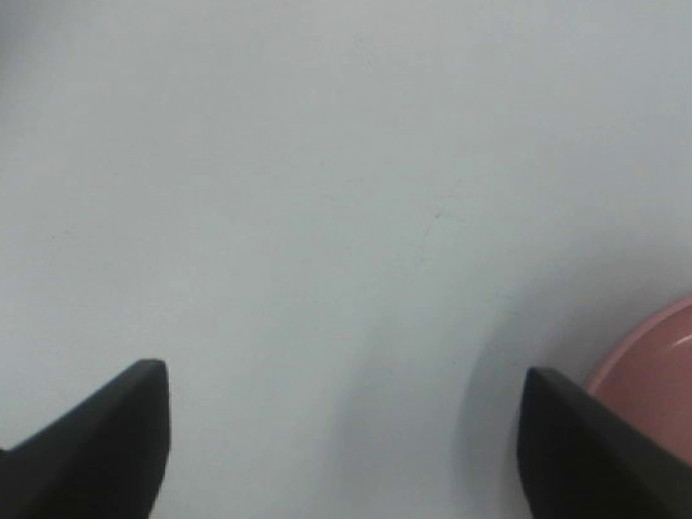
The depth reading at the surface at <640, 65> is 30.7 cm.
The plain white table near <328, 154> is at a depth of 29.1 cm.
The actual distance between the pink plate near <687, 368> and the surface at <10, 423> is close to 28.3 cm.
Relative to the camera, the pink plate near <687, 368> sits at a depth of 26.9 cm.
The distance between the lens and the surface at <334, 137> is 29.3 cm.
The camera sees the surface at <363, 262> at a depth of 28.3 cm.
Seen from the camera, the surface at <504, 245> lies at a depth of 28.6 cm.
